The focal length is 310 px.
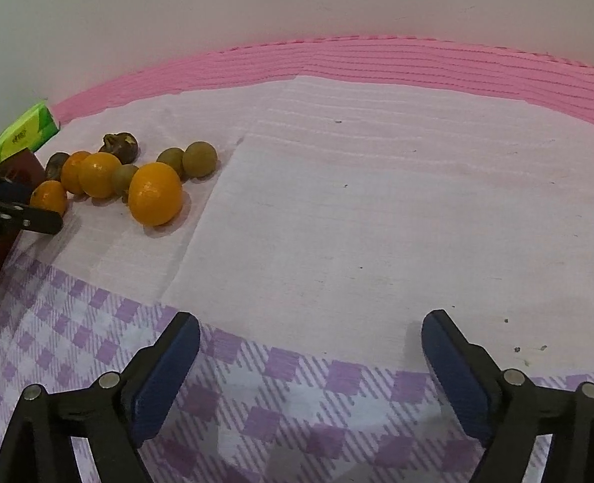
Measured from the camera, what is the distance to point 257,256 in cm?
15.2

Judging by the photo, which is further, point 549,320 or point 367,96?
point 367,96

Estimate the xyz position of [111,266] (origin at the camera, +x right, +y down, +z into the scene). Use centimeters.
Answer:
(-11.5, 1.6, 16.5)

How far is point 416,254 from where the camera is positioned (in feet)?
0.45

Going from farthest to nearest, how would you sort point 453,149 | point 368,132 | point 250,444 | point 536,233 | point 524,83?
1. point 524,83
2. point 368,132
3. point 453,149
4. point 536,233
5. point 250,444

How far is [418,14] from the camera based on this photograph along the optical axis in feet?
0.98

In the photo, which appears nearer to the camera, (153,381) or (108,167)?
(153,381)

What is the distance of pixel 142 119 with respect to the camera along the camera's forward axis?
0.30 m

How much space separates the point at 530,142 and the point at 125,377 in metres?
0.27

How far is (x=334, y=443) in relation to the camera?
9.4 cm

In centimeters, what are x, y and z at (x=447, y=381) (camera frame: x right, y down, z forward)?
(4.9, 4.6, 8.4)

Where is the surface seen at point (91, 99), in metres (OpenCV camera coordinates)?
(-0.395, -0.265, 0.444)

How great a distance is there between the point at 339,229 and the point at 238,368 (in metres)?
0.08

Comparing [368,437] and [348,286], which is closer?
[368,437]

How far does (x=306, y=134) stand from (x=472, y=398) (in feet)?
0.63

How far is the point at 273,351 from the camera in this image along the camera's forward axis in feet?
0.40

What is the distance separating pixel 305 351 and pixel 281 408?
0.03m

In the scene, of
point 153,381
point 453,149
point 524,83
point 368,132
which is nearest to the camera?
point 153,381

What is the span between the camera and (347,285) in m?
0.13

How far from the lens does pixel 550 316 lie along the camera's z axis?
10.2 centimetres

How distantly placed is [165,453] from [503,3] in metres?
0.53

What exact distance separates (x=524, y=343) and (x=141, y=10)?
620 mm

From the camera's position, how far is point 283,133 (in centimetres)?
21.6
